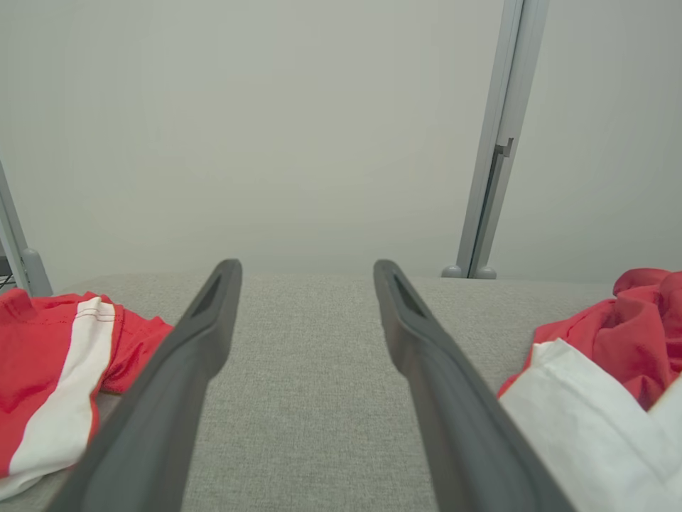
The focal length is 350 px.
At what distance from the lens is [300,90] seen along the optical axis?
605 millimetres

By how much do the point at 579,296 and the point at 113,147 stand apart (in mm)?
806

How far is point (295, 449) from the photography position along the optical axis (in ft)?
0.728

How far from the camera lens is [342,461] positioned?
0.711 ft

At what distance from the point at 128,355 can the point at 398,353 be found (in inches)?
9.99

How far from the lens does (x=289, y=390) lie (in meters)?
0.263

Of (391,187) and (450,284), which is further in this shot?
(391,187)

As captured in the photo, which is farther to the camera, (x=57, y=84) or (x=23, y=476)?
(x=57, y=84)

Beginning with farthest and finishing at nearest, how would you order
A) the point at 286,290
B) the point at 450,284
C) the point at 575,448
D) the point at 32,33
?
1. the point at 32,33
2. the point at 450,284
3. the point at 286,290
4. the point at 575,448

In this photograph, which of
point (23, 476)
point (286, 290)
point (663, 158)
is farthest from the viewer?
point (663, 158)

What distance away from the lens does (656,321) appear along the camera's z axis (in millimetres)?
225

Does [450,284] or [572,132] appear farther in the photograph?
[572,132]

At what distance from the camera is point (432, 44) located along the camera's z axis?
57.6 cm

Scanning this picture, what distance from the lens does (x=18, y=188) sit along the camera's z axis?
0.681m

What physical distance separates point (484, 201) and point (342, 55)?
0.386 metres

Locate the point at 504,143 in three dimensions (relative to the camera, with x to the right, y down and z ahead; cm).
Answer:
(30.0, -20.7, 64.9)

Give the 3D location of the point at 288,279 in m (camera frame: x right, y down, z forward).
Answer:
(-0.067, 0.030, 0.440)

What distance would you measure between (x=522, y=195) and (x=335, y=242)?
0.375 meters

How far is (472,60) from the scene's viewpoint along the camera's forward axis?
0.586 meters

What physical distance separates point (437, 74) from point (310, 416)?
582 millimetres

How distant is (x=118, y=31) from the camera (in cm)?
55.9

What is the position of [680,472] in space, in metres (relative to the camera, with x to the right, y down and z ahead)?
(0.140, 0.090, 0.145)
